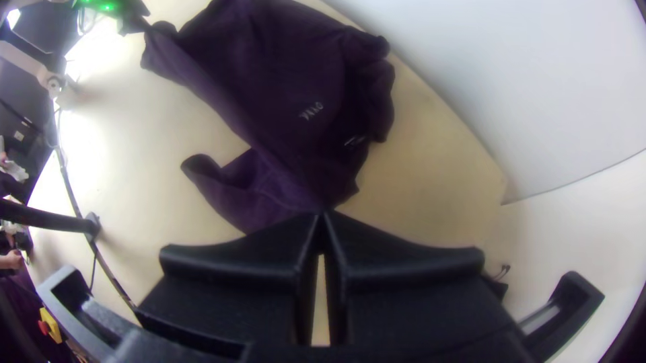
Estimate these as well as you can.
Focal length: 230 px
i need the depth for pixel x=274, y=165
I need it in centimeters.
31.2 centimeters
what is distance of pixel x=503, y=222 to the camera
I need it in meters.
0.759 meters
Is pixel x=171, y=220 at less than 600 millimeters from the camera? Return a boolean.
true
